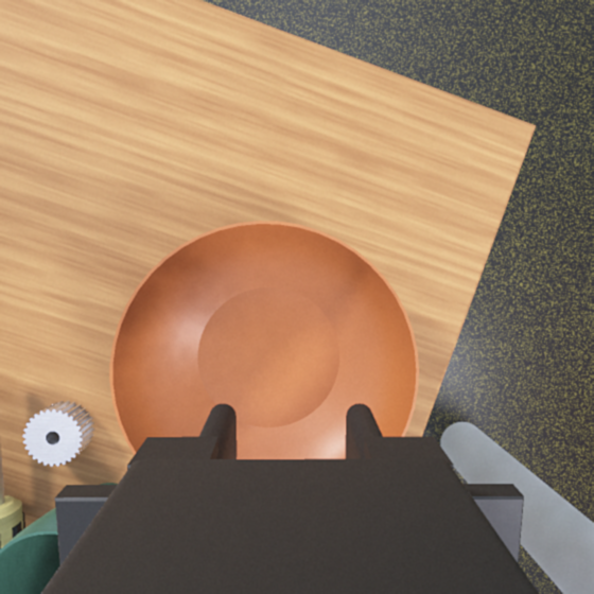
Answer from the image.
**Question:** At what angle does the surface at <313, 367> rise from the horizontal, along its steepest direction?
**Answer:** 0 degrees

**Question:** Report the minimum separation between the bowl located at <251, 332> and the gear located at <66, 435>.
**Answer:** 3.8 cm

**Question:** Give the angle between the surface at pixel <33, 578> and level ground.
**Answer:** 80 degrees

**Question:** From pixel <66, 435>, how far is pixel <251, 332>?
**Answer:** 10.3 cm

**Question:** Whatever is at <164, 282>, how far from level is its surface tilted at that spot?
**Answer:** 63 degrees

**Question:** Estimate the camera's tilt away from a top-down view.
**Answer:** 4 degrees

